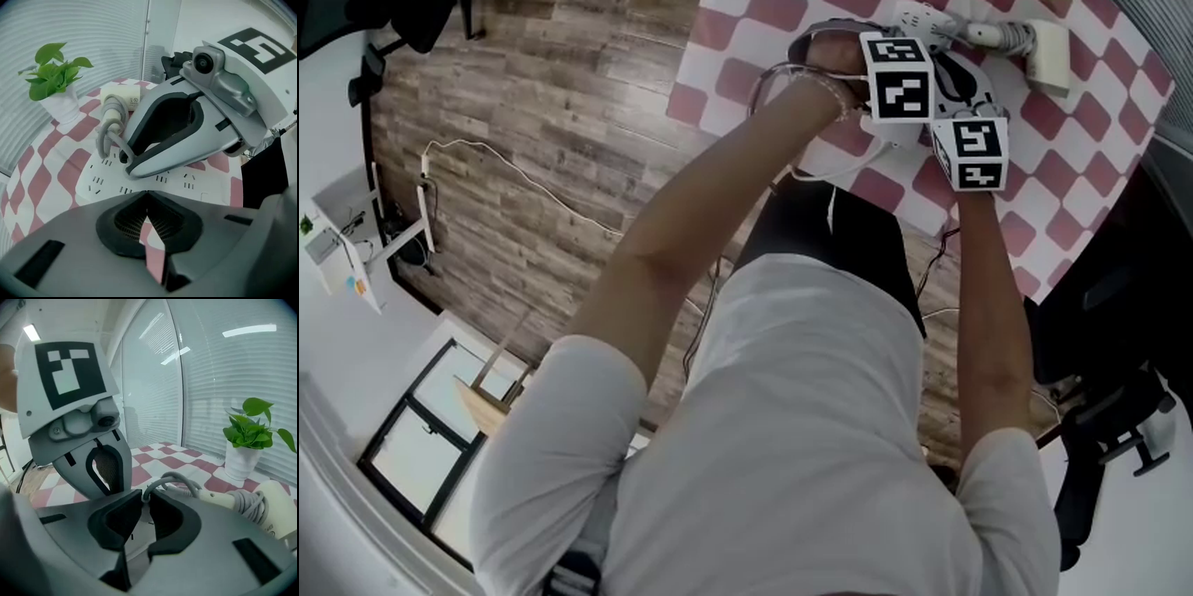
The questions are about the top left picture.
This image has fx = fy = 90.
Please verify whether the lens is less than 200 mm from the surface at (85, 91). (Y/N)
N

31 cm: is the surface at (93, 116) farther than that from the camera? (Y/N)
N

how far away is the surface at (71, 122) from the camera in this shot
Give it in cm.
Approximately 20.1 cm

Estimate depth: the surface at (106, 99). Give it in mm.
Approximately 172 mm

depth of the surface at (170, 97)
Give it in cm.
Approximately 9.5 cm

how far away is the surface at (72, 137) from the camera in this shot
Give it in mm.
Approximately 174 mm

